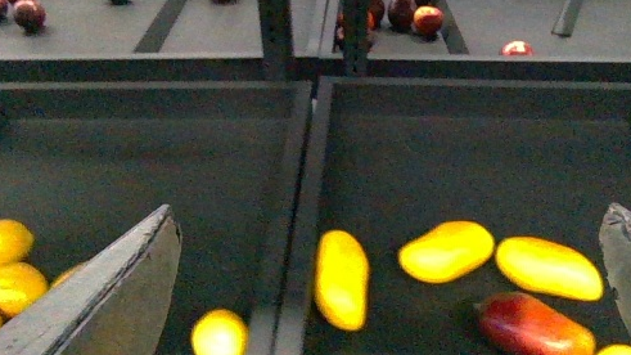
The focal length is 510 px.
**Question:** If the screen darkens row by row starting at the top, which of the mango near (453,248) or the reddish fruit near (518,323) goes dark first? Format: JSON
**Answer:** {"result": "the mango"}

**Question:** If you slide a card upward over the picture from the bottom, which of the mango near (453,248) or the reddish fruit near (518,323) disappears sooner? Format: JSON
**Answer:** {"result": "the reddish fruit"}

